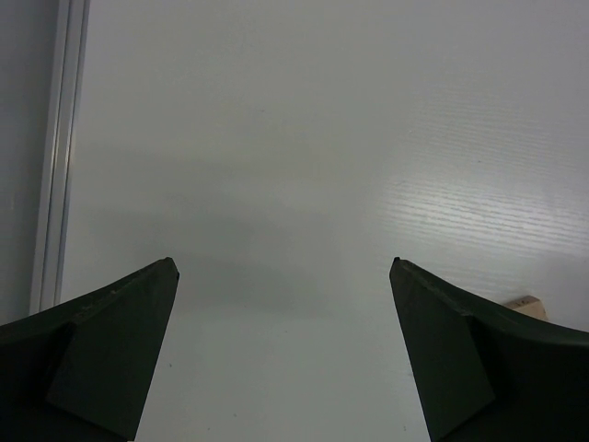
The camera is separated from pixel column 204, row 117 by 12 inches.
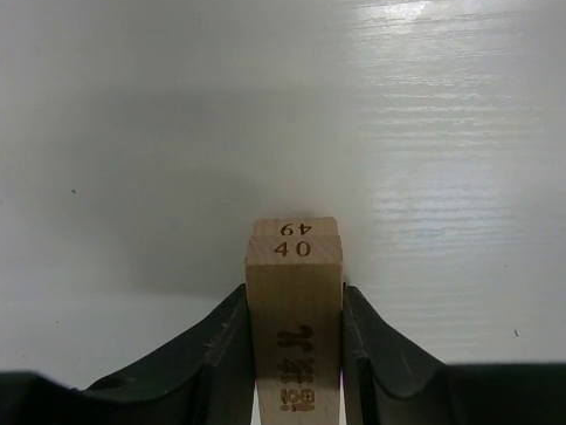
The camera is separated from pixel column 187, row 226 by 6 inches.
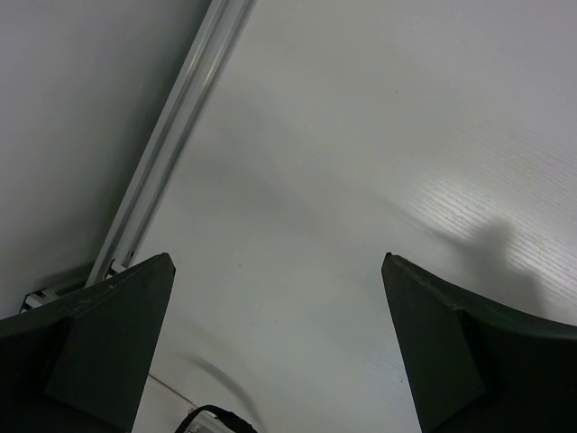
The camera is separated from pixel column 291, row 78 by 13 inches.
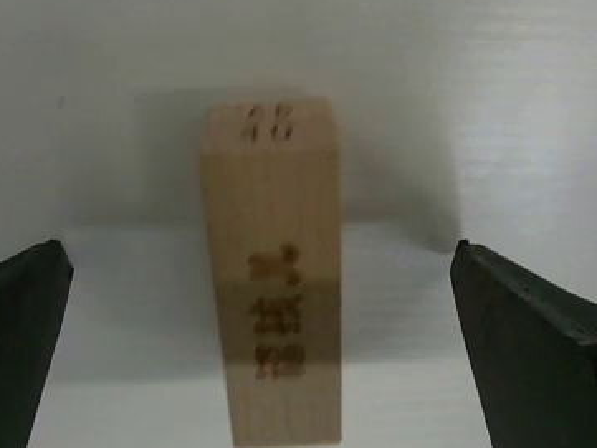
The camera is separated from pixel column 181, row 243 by 6 inches.
